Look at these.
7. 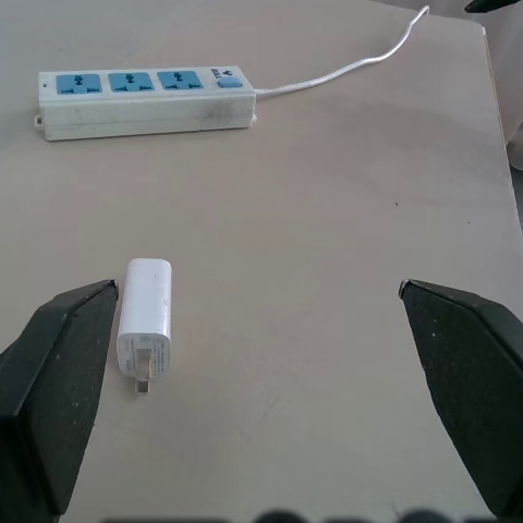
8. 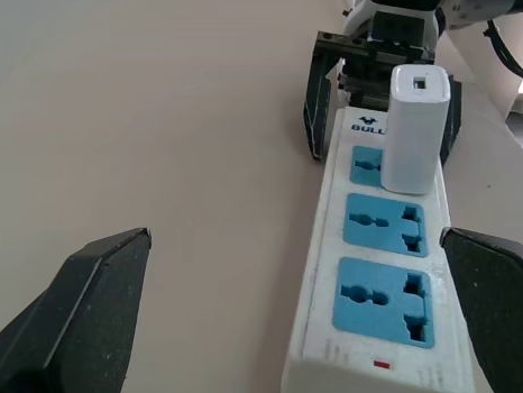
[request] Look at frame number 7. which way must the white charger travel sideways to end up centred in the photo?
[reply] right
